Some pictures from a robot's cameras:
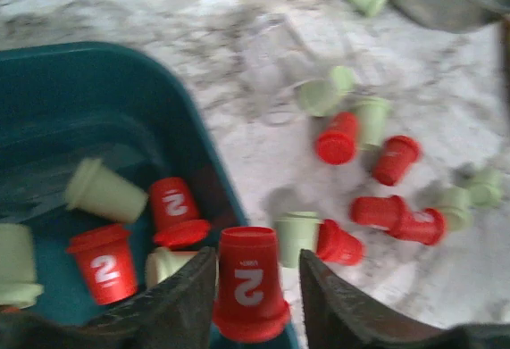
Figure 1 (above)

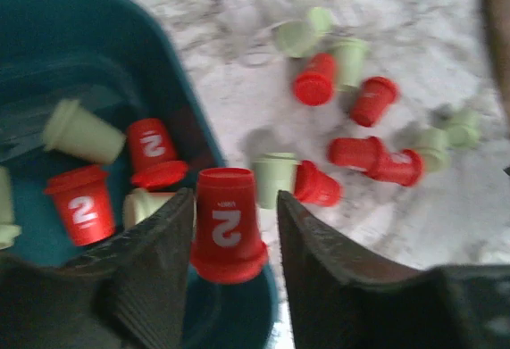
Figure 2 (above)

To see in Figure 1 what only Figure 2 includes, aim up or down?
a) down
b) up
a) down
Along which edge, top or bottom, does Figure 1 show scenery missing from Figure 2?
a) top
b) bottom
a) top
